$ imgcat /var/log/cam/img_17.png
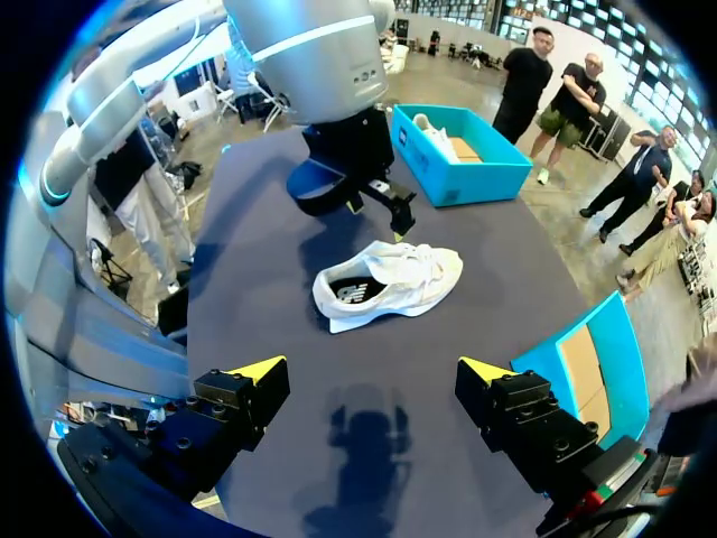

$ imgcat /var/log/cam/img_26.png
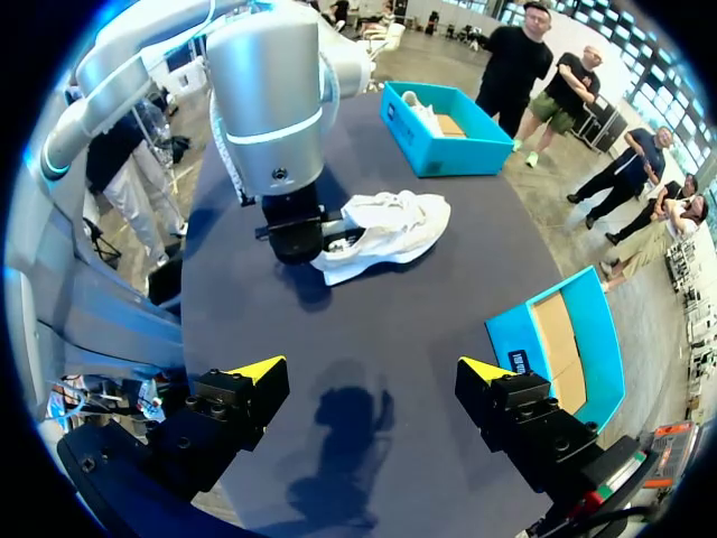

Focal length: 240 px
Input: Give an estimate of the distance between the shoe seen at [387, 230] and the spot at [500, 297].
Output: Estimated: 32 centimetres.
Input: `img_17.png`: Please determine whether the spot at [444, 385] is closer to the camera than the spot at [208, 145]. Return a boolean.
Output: true
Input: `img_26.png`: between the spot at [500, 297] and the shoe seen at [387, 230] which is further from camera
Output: The spot at [500, 297] is the farther one.
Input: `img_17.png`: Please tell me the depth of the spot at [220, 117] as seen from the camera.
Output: It's roughly 270 centimetres from the lens.
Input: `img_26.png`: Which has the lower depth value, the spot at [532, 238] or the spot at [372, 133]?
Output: The spot at [532, 238] is closer to the camera.
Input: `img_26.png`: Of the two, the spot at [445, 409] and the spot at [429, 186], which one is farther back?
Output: The spot at [429, 186] is the farther one.
